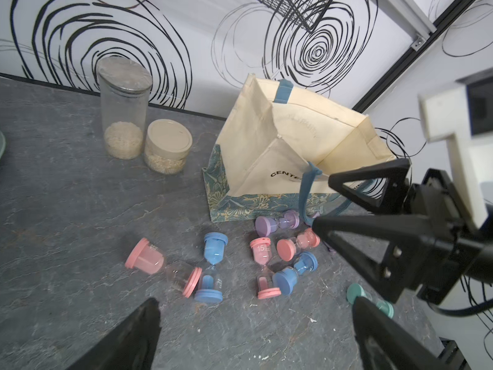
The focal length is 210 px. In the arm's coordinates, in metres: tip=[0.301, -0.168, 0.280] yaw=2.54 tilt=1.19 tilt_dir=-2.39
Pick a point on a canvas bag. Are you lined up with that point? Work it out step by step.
Canvas bag: pixel (287, 129)
Where the gripper would land, going straight down: (158, 342)
Gap right in the image ~ 0.151 m
Gap up in the image ~ 0.366 m
Image right, in the arm's axes = (cos(yaw), sin(yaw)) = (cos(2.54), sin(2.54)) = (-0.824, 0.566)
Image up, in the arm's axes = (-sin(yaw), cos(yaw)) = (-0.566, -0.824)
Move = gap right * image right + gap up * image up = 0.151 * (-0.824, 0.566) + 0.366 * (-0.566, -0.824) = (-0.332, -0.216) m
Target = tip + move = (0.301, -0.168) + (-0.332, -0.216) = (-0.031, -0.384) m
Distance to move = sqrt((-0.332)**2 + (-0.216)**2) = 0.396 m
Lined up (within 0.02 m)? 0.396 >= 0.02, so no
